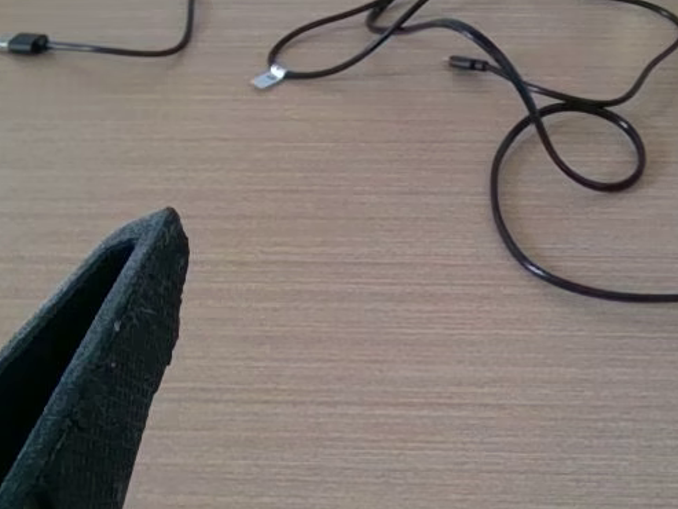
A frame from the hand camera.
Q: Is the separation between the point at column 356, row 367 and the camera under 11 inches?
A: no
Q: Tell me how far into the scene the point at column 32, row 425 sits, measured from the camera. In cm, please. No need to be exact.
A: Close to 9 centimeters.
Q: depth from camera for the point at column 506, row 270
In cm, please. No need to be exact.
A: Estimated at 37 centimeters.
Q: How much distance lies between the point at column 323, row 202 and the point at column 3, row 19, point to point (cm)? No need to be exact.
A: They're about 26 centimeters apart.
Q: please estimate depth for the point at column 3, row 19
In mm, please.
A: About 554 millimeters from the camera.
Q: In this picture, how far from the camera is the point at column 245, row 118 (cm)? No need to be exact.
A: 47 centimeters, roughly.
